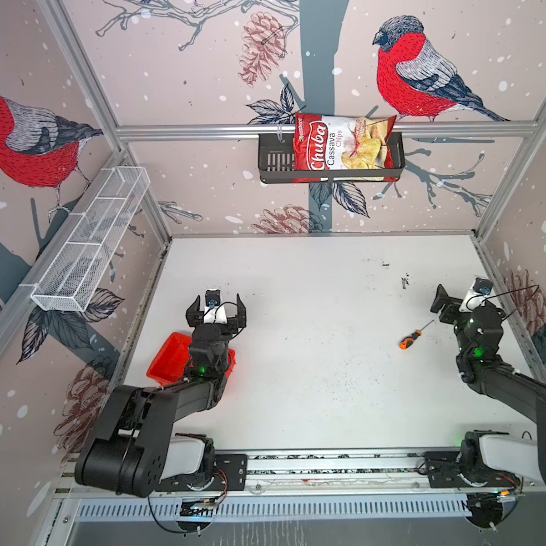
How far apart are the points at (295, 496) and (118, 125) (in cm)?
104.9
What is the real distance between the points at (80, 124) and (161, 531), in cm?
95.7
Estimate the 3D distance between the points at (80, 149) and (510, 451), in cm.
113.3
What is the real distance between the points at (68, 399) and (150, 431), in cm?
49.6
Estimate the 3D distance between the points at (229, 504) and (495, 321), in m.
0.684
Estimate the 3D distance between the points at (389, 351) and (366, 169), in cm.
51.4
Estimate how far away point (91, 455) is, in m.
0.426
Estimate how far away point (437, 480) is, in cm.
73.2
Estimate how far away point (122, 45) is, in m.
0.789
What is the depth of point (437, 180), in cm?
111.6
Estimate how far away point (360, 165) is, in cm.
89.8
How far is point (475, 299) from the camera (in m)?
0.749
